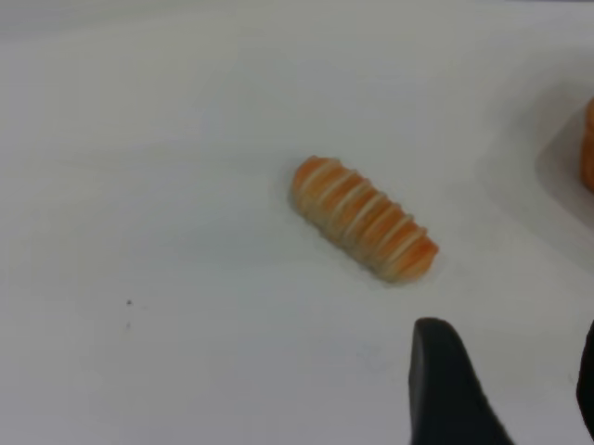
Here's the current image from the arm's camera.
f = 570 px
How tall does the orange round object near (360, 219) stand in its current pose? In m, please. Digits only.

0.041

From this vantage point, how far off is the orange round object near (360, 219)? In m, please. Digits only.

0.490

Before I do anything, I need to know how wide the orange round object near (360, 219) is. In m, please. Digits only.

0.060

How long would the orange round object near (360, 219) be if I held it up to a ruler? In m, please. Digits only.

0.145

